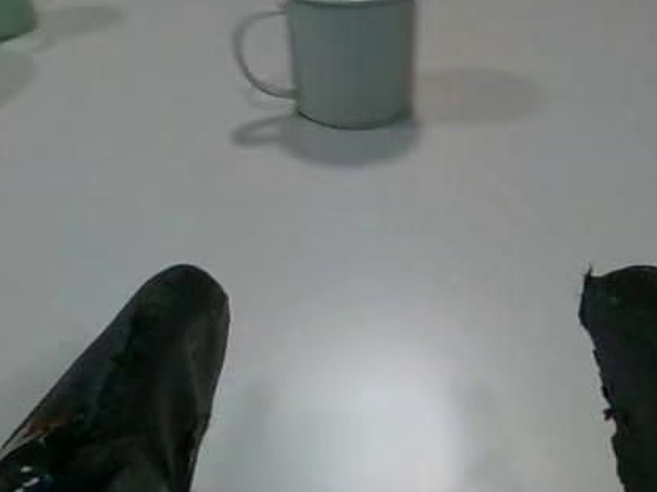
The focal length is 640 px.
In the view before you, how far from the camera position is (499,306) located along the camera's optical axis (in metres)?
0.257

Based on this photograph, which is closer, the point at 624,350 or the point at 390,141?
the point at 624,350

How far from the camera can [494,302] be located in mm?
259

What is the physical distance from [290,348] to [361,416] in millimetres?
41

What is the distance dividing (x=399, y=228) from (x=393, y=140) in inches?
3.25

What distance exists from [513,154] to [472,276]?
10.5 centimetres

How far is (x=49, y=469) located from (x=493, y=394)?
187mm

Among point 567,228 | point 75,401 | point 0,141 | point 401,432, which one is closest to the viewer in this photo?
point 75,401

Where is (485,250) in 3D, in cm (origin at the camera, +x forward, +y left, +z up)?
(28.5, -7.1, -0.2)

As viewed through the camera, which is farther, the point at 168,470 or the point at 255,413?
the point at 255,413

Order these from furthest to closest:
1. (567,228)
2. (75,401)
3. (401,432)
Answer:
(567,228), (401,432), (75,401)

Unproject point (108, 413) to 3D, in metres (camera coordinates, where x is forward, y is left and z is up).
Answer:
(0.066, 0.022, -0.017)

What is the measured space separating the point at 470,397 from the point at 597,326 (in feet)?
0.451

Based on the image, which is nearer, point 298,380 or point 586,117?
point 298,380

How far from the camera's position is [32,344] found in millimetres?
260

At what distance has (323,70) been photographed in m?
0.357

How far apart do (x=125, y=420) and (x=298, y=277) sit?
0.213m

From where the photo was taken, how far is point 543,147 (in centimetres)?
34.8

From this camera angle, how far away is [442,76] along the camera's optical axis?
1.400 feet

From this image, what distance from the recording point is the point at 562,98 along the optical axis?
0.393 metres

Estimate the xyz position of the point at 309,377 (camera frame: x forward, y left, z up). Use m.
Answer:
(0.237, 0.007, -0.048)

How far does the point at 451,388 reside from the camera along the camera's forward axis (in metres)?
0.229

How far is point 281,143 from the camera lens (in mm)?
370
